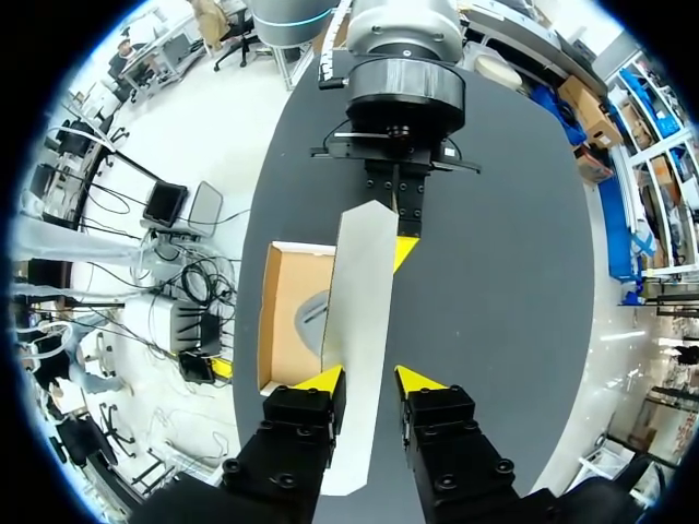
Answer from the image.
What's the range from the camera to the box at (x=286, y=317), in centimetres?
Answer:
I'd say 29.6 cm.
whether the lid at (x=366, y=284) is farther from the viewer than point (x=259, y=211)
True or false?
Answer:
false
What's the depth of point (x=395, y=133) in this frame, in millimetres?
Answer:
Roughly 109 mm.
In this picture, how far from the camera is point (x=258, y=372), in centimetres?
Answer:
25.6 cm, roughly.
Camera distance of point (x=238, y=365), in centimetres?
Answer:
The camera is 29.0 cm from point (x=238, y=365).
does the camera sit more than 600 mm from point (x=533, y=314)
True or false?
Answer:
false
